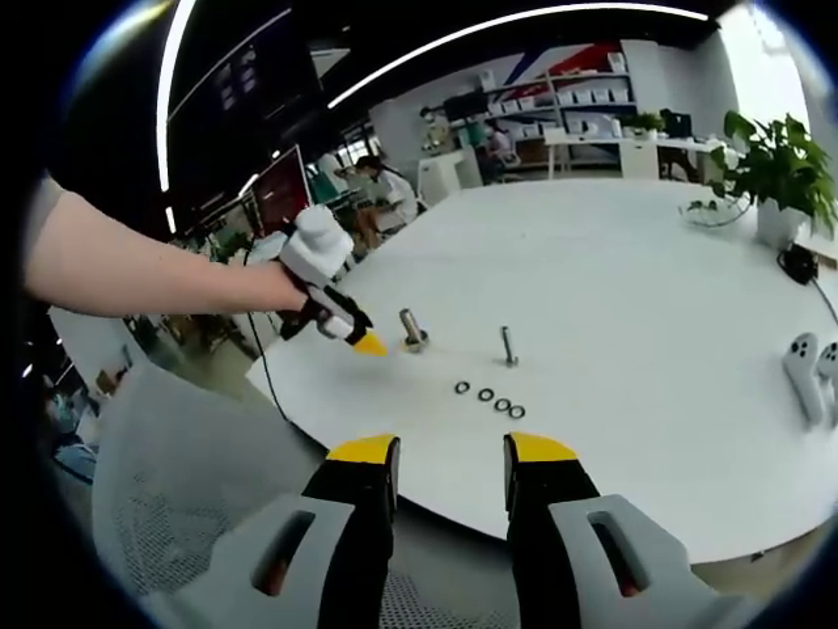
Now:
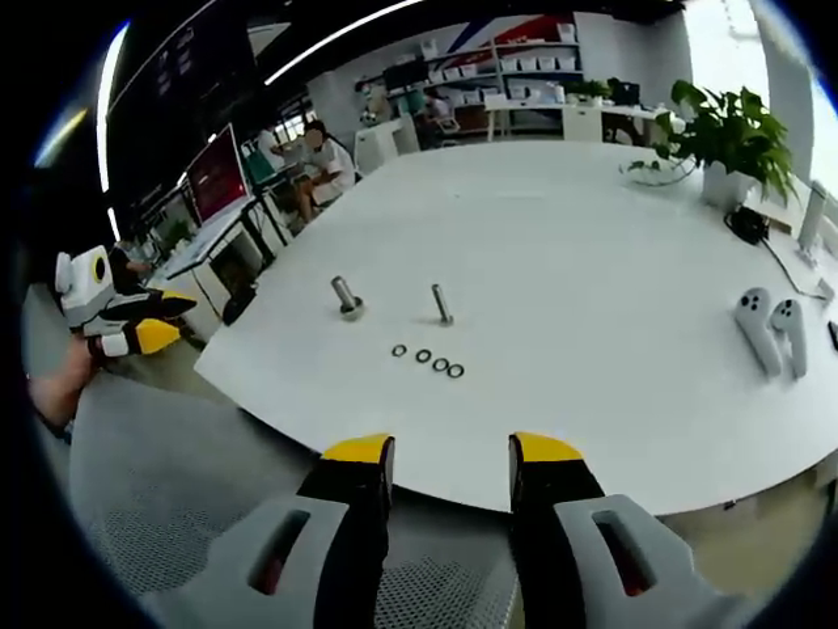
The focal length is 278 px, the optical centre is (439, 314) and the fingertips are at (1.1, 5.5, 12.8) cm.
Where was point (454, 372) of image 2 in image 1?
[515, 413]
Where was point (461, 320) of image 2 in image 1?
[525, 361]
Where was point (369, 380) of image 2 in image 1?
[430, 414]
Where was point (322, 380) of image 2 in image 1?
[382, 409]
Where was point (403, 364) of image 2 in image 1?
[465, 402]
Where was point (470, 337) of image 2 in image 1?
[534, 379]
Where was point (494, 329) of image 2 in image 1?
[557, 373]
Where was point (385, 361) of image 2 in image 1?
[447, 396]
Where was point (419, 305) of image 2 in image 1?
[485, 345]
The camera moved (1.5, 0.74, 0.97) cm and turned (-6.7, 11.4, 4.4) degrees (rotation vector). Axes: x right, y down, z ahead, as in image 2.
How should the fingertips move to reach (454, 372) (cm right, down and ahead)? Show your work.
Match in image 1: (515, 413)
Lens distortion: small
With the camera's turn undone = (515, 413) rotated by (6.7, -11.4, -4.4) degrees = (462, 371)
Parallax in x = 462 - 454 = 8 px, too small to triangulate
Depth by eye ≈ 29.9 cm
Right of the camera ≈ 1.6 cm
Down from the camera ≈ 6.4 cm
Offset = (right, down, depth) - fingertips = (1.6, 6.4, 29.9) - (1.1, 5.5, 12.8) = (0.5, 0.9, 17.1) cm
If I closed now, would that point be between the fingertips? no
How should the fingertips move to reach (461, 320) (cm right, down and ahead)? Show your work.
Match in image 1: (525, 361)
Lens distortion: small
With the camera's turn undone = (525, 361) rotated by (6.7, -11.4, -4.4) degrees = (468, 322)
Parallax in x = 468 - 461 = 7 px, too small to triangulate
Depth by eye ≈ 34.9 cm
Right of the camera = (x - centre x) × depth / focal length = (461 - 439) × 34.9 / 278 = 2.8 cm
Down from the camera = (y - centre y) × depth / focal length = (320 - 314) × 34.9 / 278 = 0.8 cm
Offset = (right, down, depth) - fingertips = (2.8, 0.8, 34.9) - (1.1, 5.5, 12.8) = (1.7, -4.7, 22.1) cm
If I closed now, would that point be between the fingertips? no
